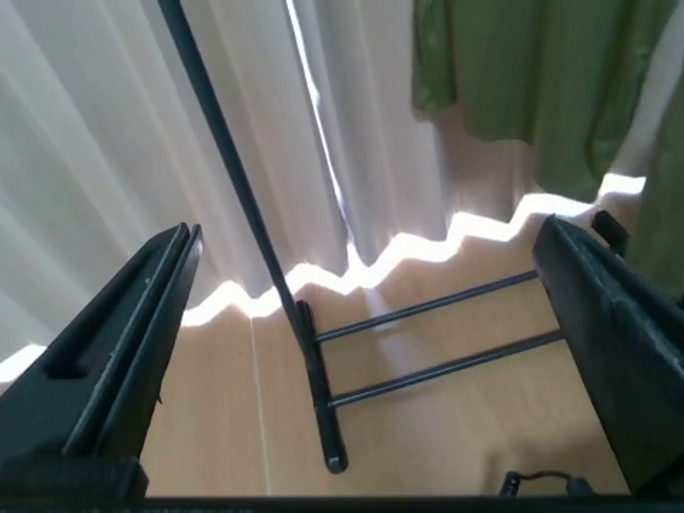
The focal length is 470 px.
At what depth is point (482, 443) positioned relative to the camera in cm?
77.2

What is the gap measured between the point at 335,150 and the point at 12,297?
28.36 inches

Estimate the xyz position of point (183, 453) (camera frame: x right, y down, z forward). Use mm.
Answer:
(-292, 362, 839)

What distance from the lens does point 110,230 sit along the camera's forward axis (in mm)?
843

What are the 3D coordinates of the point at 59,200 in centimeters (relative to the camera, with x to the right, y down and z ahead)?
(-49.3, -9.8, 79.1)

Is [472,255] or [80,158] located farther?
[472,255]

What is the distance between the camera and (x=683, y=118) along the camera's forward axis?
465 mm

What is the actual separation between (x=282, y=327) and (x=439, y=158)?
467 millimetres

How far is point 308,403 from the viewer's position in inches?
33.81

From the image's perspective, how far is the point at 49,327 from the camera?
38.82 inches

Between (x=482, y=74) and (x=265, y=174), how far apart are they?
0.41m

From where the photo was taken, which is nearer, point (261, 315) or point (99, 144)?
point (99, 144)

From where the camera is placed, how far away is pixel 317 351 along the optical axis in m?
0.92

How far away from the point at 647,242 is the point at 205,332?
825 mm

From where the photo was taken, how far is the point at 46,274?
88.7cm

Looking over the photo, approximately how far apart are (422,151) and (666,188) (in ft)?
1.38

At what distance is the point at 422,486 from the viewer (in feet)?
2.45

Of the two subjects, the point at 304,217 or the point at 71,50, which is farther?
the point at 304,217

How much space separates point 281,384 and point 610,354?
2.685ft

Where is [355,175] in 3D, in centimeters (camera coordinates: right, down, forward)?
(2.5, -15.3, 88.1)

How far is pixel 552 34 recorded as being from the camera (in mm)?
530
